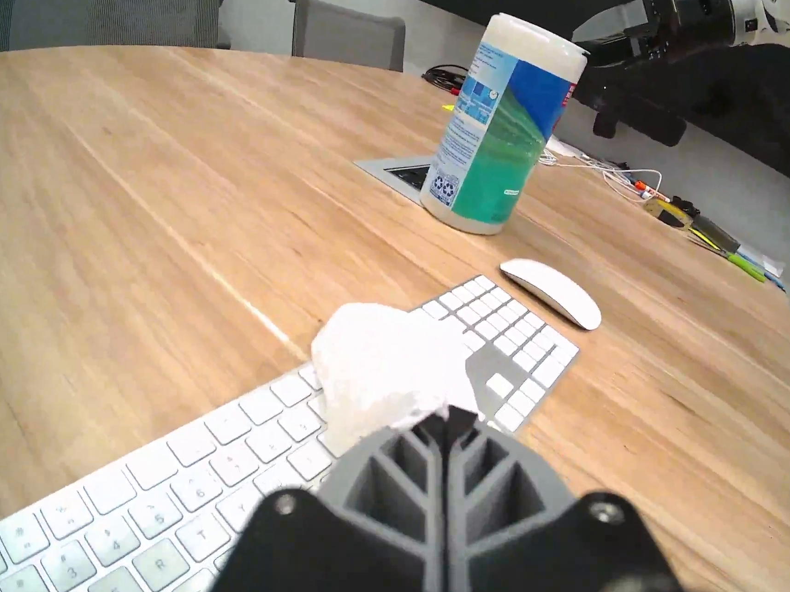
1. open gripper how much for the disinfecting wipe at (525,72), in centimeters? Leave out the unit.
10
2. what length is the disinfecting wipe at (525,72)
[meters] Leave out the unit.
0.21
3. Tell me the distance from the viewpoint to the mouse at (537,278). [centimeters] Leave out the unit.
44
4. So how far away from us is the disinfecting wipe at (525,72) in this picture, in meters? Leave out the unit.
0.40
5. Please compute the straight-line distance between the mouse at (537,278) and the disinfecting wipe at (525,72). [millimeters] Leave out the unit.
195
